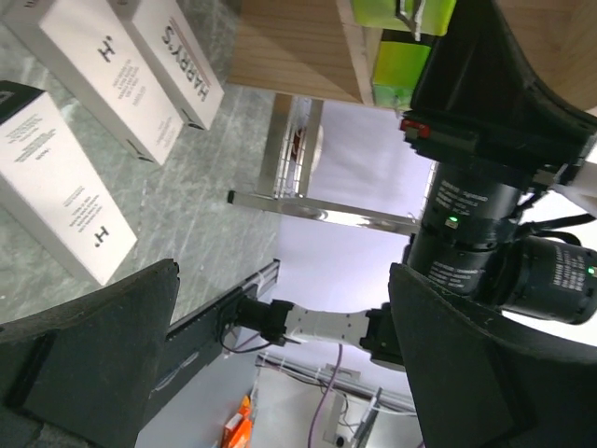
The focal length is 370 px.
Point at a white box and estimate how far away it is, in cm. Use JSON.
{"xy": [79, 37], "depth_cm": 24.8}
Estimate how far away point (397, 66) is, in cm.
37.7
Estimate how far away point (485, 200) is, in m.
0.221
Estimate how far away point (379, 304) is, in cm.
102.4
